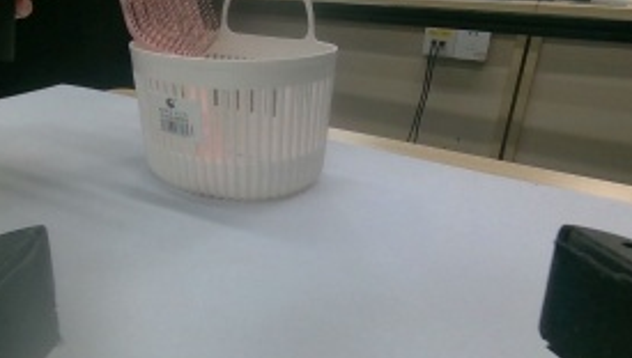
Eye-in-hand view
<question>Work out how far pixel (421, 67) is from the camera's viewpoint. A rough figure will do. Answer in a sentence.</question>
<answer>From the viewpoint of this photo, pixel (421, 67) is 60 inches away.</answer>
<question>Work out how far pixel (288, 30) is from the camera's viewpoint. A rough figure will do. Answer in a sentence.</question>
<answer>From the viewpoint of this photo, pixel (288, 30) is 65 inches away.</answer>
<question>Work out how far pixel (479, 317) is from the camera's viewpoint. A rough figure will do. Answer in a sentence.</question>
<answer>From the viewpoint of this photo, pixel (479, 317) is 10 inches away.</answer>
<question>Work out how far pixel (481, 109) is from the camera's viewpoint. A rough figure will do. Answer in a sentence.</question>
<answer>From the viewpoint of this photo, pixel (481, 109) is 59 inches away.</answer>
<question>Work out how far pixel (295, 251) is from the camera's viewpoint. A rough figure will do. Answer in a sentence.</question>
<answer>From the viewpoint of this photo, pixel (295, 251) is 12 inches away.</answer>
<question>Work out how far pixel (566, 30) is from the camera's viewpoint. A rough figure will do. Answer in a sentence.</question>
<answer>From the viewpoint of this photo, pixel (566, 30) is 40 inches away.</answer>
